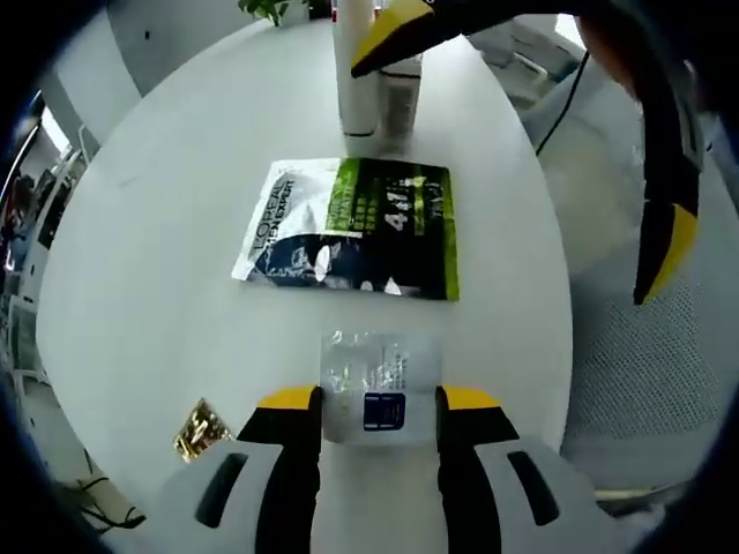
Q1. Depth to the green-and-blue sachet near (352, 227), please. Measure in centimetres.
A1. ~17.2 centimetres.

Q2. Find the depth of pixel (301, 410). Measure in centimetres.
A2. ~7.9 centimetres.

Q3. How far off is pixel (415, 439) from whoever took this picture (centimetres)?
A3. ~11.1 centimetres.

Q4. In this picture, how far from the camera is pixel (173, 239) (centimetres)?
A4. ~17.4 centimetres.

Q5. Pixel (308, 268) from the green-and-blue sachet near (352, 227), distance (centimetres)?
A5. ~4.2 centimetres.

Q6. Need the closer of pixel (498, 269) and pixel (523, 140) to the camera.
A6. Pixel (498, 269).

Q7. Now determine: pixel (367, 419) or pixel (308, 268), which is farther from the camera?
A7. Pixel (308, 268).

